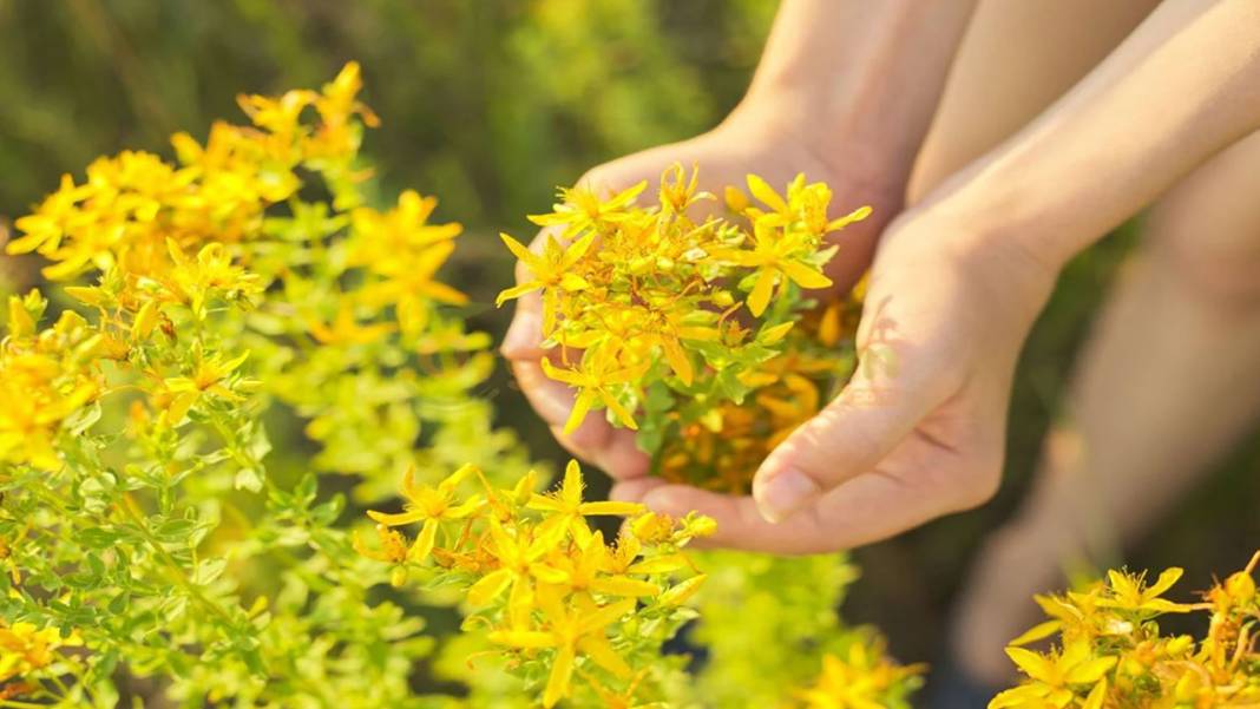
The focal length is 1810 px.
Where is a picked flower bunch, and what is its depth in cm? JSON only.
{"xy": [693, 316], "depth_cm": 45.3}
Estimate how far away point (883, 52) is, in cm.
60.7
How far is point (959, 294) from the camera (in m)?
0.517
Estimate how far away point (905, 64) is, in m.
0.614
